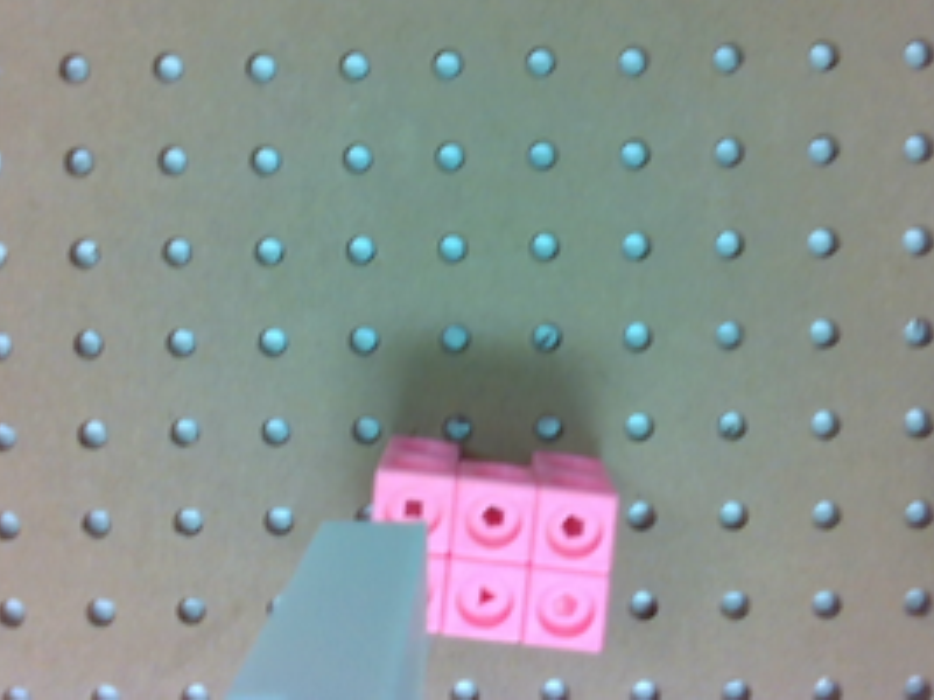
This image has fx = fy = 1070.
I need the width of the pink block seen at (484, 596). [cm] 1.9 cm
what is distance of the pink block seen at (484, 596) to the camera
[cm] 26.2 cm
